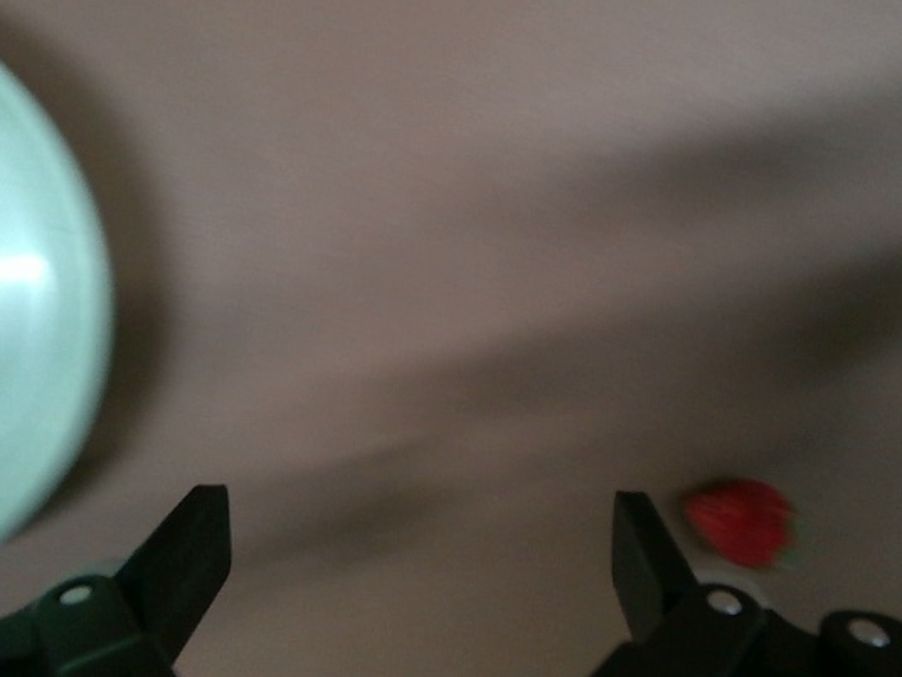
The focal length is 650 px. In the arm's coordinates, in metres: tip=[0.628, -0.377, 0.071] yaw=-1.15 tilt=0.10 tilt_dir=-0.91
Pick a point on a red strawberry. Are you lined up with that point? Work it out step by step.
Red strawberry: pixel (744, 517)
Where the gripper would land: (416, 438)
Gap right in the image ≈ 0.119 m
Gap up in the image ≈ -0.031 m
Image right, in the arm's axes = (cos(yaw), sin(yaw)) = (cos(-1.15), sin(-1.15)) = (0.408, -0.913)
Image up, in the arm's axes = (-sin(yaw), cos(yaw)) = (0.913, 0.408)
Move = gap right × image right + gap up × image up = 0.119 × (0.408, -0.913) + (-0.031) × (0.913, 0.408) = (0.020, -0.121) m
Goal = tip + move = (0.628, -0.377) + (0.020, -0.121) = (0.648, -0.498) m
Length of the move = √(0.020² + (-0.121)²) = 0.123 m
Lined up (within 0.02 m)? 0.123 ≥ 0.02, so no
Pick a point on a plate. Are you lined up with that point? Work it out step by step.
Plate: pixel (14, 271)
Where the gripper would land: (416, 438)
Gap right in the image ≈ -0.130 m
Gap up in the image ≈ 0.065 m
Image right, in the arm's axes = (cos(yaw), sin(yaw)) = (cos(-1.15), sin(-1.15)) = (0.408, -0.913)
Image up, in the arm's axes = (-sin(yaw), cos(yaw)) = (0.913, 0.408)
Move = gap right × image right + gap up × image up = -0.130 × (0.408, -0.913) + 0.065 × (0.913, 0.408) = (0.006, 0.145) m
Goal = tip + move = (0.628, -0.377) + (0.006, 0.145) = (0.634, -0.232) m
Length of the move = √(0.006² + 0.145²) = 0.145 m
Lined up (within 0.02 m)? 0.145 ≥ 0.02, so no
